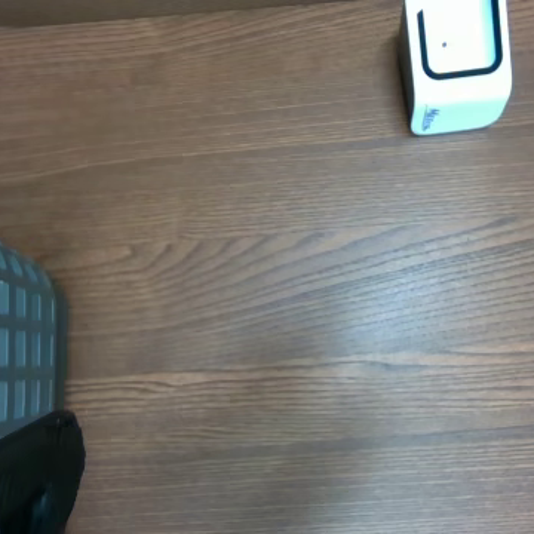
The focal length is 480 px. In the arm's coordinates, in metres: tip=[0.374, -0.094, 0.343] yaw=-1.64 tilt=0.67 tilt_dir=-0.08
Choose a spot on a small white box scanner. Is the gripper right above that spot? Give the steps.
Small white box scanner: pixel (454, 30)
Spot straight below the gripper: (322, 389)
Gap right in the picture ≈ 0.113 m
Gap up in the picture ≈ 0.313 m
Picture right, in the arm's axes = (cos(yaw), sin(yaw)) = (cos(-1.64), sin(-1.64)) = (-0.069, -0.998)
Picture up, in the arm's axes = (-sin(yaw), cos(yaw)) = (0.998, -0.069)
Move = gap right * picture right + gap up * picture up = 0.113 * (-0.069, -0.998) + 0.313 * (0.998, -0.069) = (0.305, -0.134) m
Target = tip + move = (0.374, -0.094) + (0.305, -0.134) = (0.679, -0.228) m
Length of the move = sqrt(0.305^2 + (-0.134)^2) = 0.333 m
Lined up (within 0.02 m)? 0.333 >= 0.02, so no
